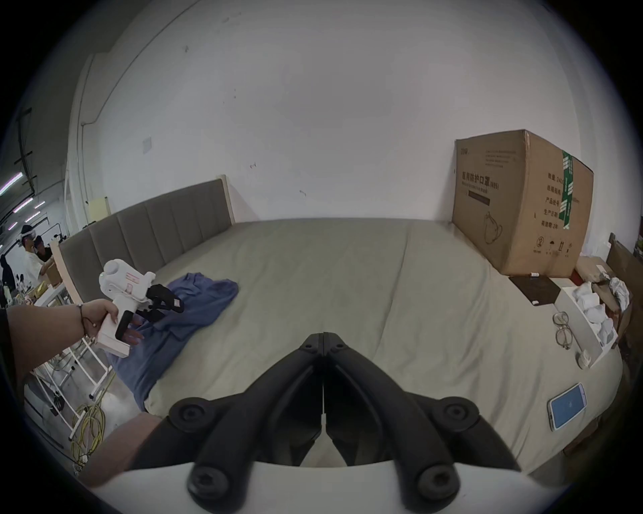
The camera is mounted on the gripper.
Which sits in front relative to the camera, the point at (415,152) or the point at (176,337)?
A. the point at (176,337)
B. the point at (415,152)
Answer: A
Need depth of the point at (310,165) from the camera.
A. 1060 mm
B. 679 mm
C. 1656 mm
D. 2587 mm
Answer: A
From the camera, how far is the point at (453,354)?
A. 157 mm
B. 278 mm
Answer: B
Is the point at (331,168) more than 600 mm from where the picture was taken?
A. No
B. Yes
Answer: B
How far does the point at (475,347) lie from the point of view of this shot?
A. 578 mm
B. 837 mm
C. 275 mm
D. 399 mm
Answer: C
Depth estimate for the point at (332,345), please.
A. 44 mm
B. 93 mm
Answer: B
